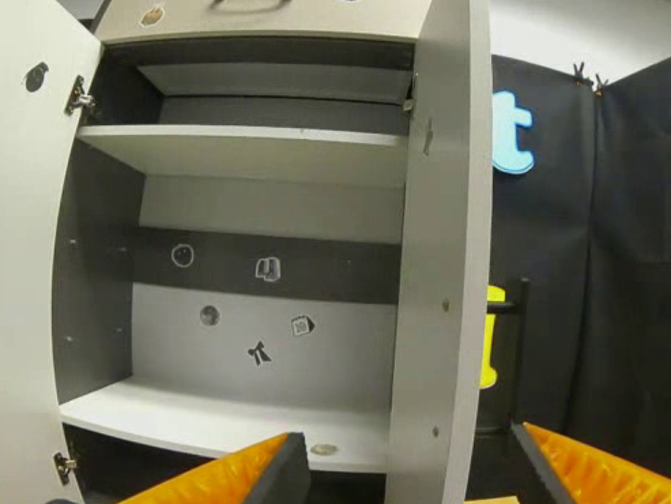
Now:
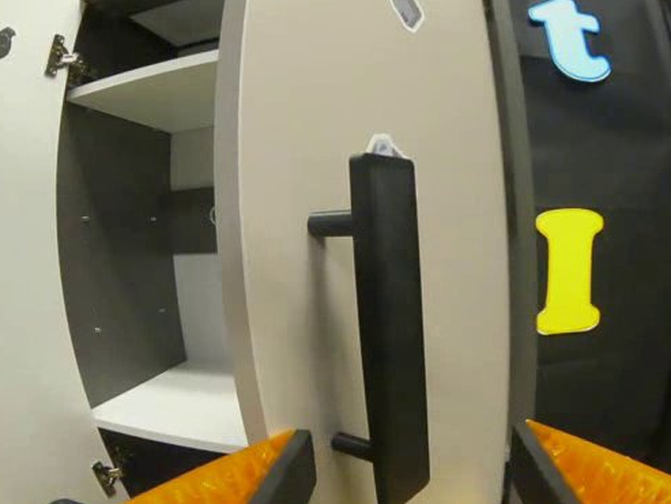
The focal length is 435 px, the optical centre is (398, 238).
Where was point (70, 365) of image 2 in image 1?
[48, 367]
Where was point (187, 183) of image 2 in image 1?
[153, 221]
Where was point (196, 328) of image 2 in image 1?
[144, 349]
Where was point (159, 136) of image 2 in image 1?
[136, 176]
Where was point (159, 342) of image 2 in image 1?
[112, 357]
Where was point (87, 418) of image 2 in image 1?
[55, 414]
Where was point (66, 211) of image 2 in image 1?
[61, 234]
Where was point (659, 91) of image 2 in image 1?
[576, 186]
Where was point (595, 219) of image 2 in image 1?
[501, 296]
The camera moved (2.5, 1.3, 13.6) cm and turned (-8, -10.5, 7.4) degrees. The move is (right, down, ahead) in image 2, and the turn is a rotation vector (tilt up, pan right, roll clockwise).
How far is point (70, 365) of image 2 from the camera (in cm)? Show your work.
In image 1: (48, 367)
Lens distortion: too large to triangulate
Estimated depth ≈ 38.3 cm
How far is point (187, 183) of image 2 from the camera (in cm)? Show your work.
In image 1: (153, 221)
Lens distortion: too large to triangulate
Estimated depth ≈ 67.7 cm
